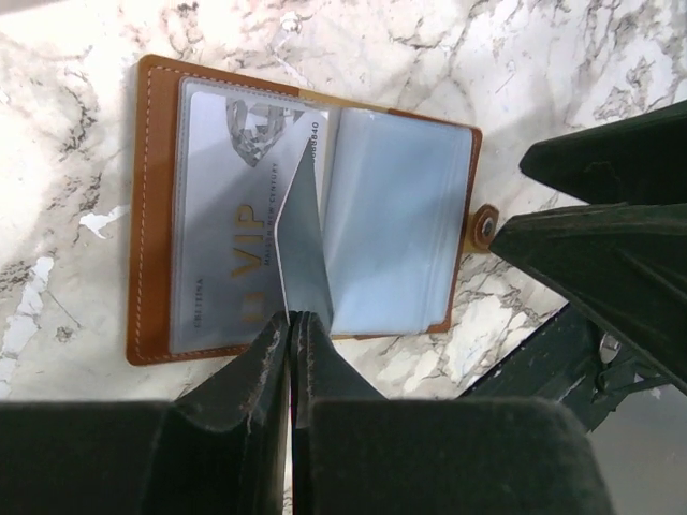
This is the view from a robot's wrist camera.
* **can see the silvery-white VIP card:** Yes
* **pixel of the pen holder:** Not found
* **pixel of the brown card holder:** (151, 215)
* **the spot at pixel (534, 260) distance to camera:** 15.5 centimetres
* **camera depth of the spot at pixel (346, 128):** 18.9 centimetres
